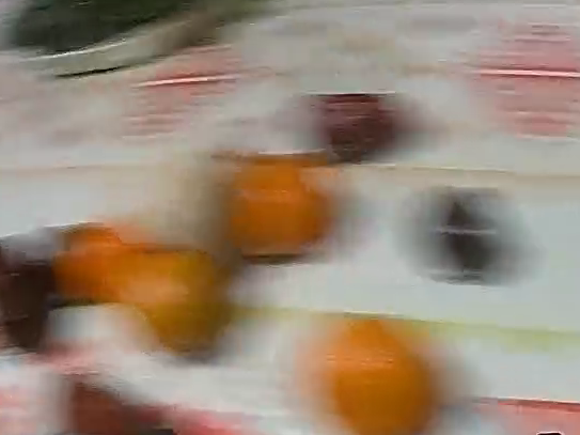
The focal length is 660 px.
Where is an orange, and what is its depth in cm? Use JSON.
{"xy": [373, 381], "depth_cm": 16.0}
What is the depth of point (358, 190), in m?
0.250
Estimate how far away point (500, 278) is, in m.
0.211
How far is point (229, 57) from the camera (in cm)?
34.1
